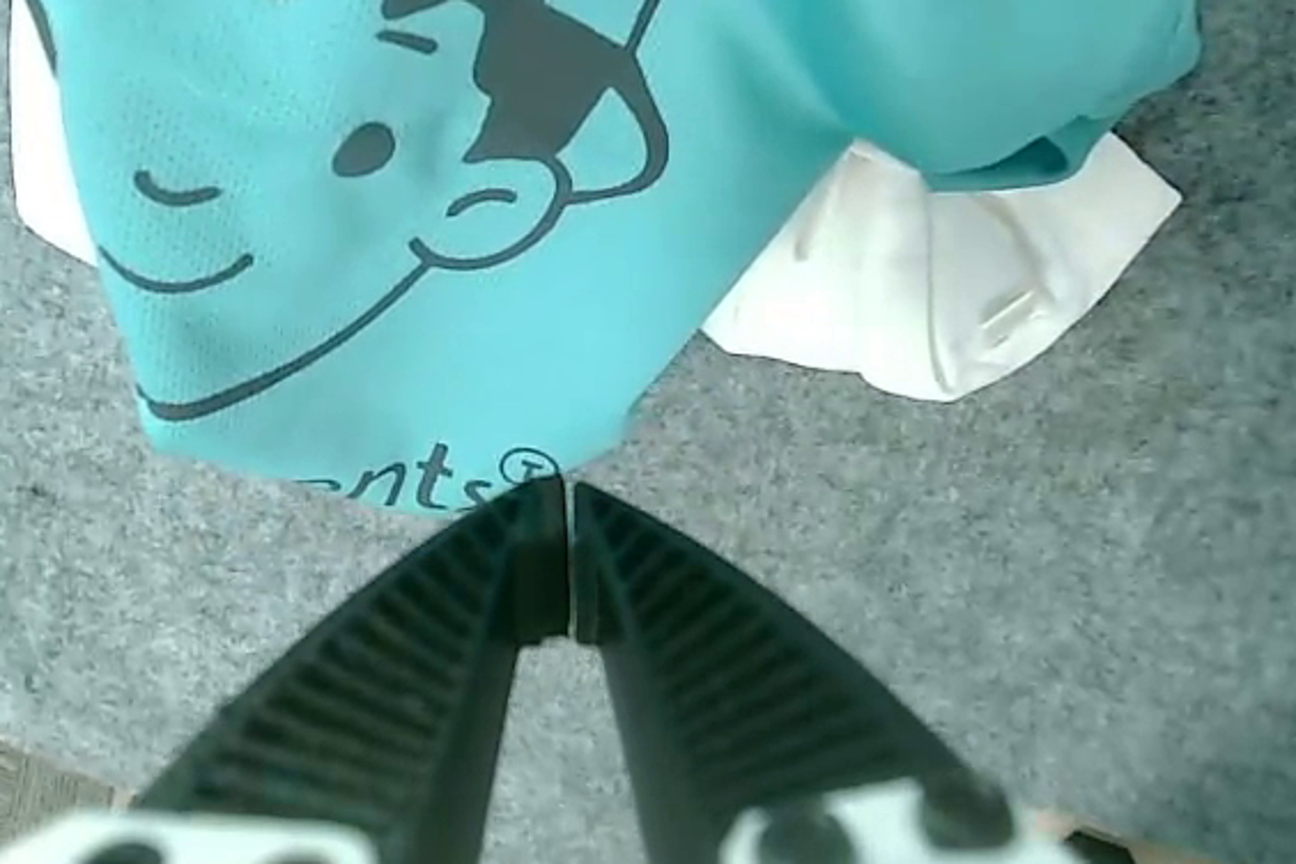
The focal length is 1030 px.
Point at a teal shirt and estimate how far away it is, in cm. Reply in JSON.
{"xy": [456, 74], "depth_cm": 14.2}
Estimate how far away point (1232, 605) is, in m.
0.240
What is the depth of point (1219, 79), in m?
0.222
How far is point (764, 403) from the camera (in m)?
0.249
